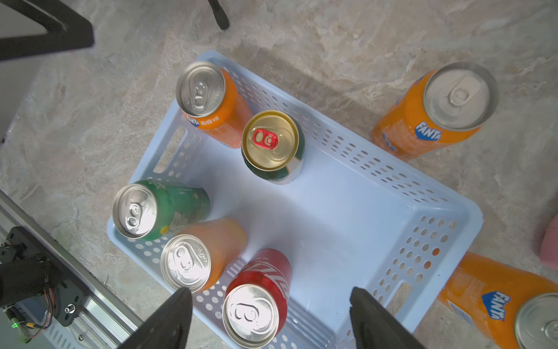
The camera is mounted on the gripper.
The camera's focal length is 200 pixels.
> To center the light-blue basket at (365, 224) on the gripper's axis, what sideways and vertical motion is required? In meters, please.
To line the gripper up with the light-blue basket at (365, 224) in its own frame, it should move 0.129 m right and 0.081 m down.
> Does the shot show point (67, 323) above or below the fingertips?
Point (67, 323) appears below the fingertips in the shot.
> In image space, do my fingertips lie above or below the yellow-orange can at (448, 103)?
The fingertips appear below the yellow-orange can at (448, 103) in the shot.
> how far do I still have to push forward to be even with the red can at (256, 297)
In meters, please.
Around 0.057 m forward.
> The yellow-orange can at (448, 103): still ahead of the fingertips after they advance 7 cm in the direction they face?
yes
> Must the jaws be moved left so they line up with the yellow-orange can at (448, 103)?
no
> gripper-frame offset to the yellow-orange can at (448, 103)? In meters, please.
Measured from the fingertips in the gripper's frame, the yellow-orange can at (448, 103) lies 0.147 m right, 0.071 m up and 0.113 m forward.
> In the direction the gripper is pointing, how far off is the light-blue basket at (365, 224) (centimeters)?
15.8 cm forward.
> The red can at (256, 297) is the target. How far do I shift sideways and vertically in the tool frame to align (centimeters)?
The sideways and vertical offset from the gripper's axis to the red can at (256, 297) is 1.4 cm left and 8.3 cm down.
